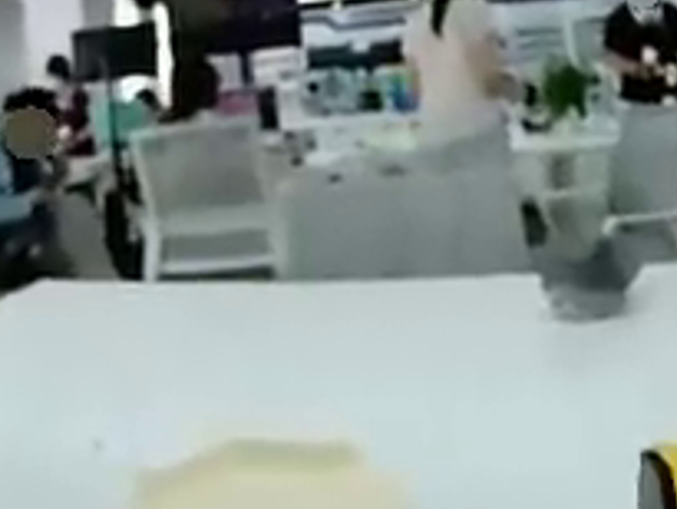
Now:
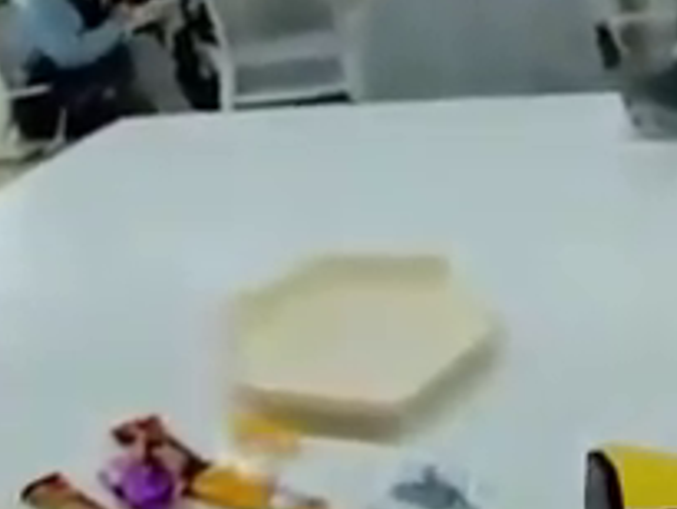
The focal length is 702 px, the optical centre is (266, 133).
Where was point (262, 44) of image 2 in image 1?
[189, 213]
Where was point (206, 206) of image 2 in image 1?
[120, 378]
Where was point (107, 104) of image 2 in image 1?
[32, 261]
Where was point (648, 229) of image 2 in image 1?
[564, 413]
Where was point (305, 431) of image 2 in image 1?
out of view
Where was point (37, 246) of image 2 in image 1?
out of view
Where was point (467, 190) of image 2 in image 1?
[382, 374]
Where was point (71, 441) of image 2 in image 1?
out of view
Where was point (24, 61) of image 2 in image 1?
out of view
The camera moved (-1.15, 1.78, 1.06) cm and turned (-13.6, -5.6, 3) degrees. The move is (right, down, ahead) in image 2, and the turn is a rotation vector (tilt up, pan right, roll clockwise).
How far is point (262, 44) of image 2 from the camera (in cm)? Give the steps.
Match in image 1: (189, 213)
Lens distortion: small
Corrected for the turn = (189, 213) rotated by (13.6, 5.6, -3) degrees = (258, 48)
Disparity in x = 258 - 262 = -4 px, too small to triangulate
Depth ~ 231.9 cm
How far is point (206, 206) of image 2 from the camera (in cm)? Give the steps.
Match in image 1: (120, 378)
Lens distortion: too large to triangulate
Depth ~ 88.2 cm
